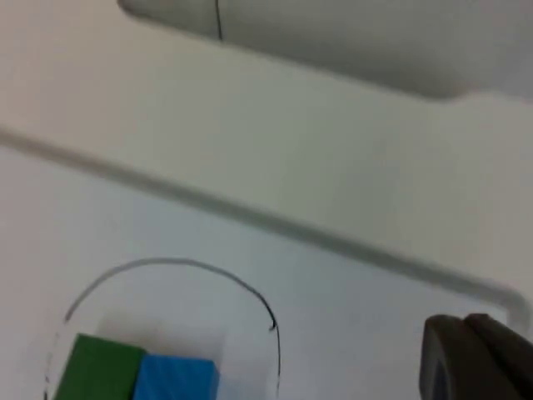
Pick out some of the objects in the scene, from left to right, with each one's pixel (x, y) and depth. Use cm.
green cube: [96, 368], 34.1 cm
blue cube: [159, 377], 33.6 cm

